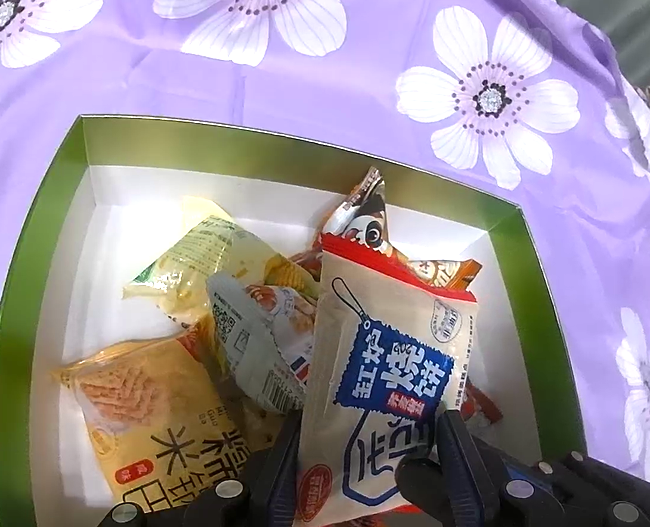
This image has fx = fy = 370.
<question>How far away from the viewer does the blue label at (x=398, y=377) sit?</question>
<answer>Roughly 101 mm.</answer>
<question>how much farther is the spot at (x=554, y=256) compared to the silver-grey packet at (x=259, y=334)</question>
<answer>Depth difference is 210 mm.</answer>
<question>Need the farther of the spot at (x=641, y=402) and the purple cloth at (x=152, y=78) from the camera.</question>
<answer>It would be the spot at (x=641, y=402).</answer>
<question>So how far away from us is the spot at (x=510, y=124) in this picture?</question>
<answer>397 mm or so.</answer>
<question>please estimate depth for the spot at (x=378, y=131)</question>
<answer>I'd estimate 335 mm.</answer>
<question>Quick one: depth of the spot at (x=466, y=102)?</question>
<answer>Roughly 384 mm.</answer>
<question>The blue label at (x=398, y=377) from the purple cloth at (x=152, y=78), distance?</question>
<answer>Close to 296 mm.</answer>
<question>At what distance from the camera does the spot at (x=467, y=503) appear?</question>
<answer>About 68 mm.</answer>
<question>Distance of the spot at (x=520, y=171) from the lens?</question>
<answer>About 391 mm from the camera.</answer>
